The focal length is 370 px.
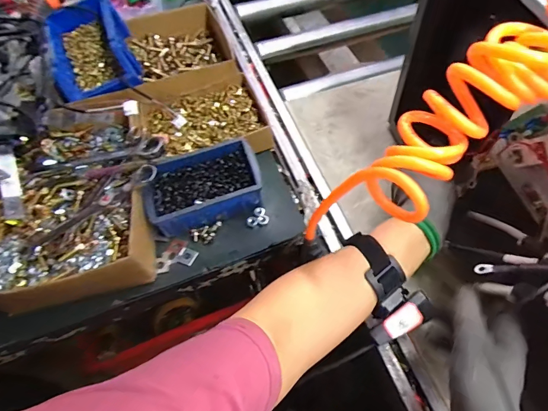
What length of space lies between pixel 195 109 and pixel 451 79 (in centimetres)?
42.1

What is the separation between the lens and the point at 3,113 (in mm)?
475

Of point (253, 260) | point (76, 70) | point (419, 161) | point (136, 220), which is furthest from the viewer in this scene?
point (76, 70)

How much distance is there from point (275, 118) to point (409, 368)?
414mm

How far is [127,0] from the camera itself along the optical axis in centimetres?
71.3

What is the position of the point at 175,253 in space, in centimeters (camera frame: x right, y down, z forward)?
(-12.2, 6.0, 48.2)

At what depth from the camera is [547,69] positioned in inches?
8.47

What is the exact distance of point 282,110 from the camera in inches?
24.97

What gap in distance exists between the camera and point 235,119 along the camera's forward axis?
56.4 cm

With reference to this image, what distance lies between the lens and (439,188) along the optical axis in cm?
37.5

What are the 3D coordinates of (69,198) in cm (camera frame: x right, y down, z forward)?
(-25.2, -0.9, 49.1)

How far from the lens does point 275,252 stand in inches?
19.38

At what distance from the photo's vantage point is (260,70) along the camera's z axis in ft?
2.247

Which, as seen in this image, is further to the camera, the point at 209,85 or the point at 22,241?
the point at 209,85

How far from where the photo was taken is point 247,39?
74.0 cm

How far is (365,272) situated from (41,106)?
0.464 meters

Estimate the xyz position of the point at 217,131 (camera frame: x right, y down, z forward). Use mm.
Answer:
(-82, -109, 564)

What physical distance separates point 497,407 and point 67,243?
18.13 inches

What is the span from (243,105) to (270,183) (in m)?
0.131

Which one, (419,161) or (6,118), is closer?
(419,161)

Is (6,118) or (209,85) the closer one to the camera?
(6,118)

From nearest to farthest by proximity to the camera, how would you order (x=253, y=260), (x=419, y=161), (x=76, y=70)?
(x=419, y=161) → (x=253, y=260) → (x=76, y=70)

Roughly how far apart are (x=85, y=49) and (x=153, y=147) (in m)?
0.245
